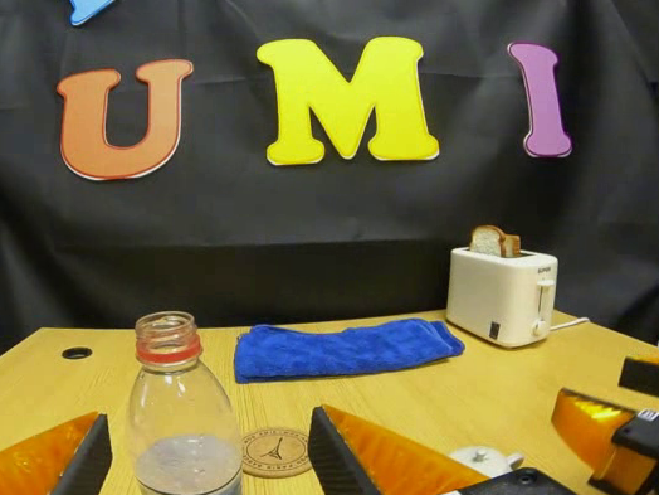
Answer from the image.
Which is closest to the camera between point (x=474, y=488) and point (x=282, y=353)?
In the comparison between point (x=474, y=488) and point (x=282, y=353), the closer to the camera is point (x=474, y=488).
At what distance from the camera does point (x=122, y=338) appear? (in inches)
Point (x=122, y=338) has a depth from the camera of 23.6 inches.
Tell me the depth offset from point (x=82, y=207) to point (x=430, y=110). (in inches)
The range offset of point (x=430, y=110) beyond point (x=82, y=207) is 4.5 inches.
i need the depth for point (x=33, y=159)
(in inches)
Looking through the camera, point (x=33, y=159) is about 23.4 inches away.
Point (x=302, y=296) — depth? (in inches)
In this image, the depth of point (x=302, y=296) is roughly 28.3 inches.
How distant is point (x=430, y=110) from point (x=282, y=353)? (in inches)
The direct distance between point (x=282, y=353) and point (x=430, y=110) works out to 22.7 inches.
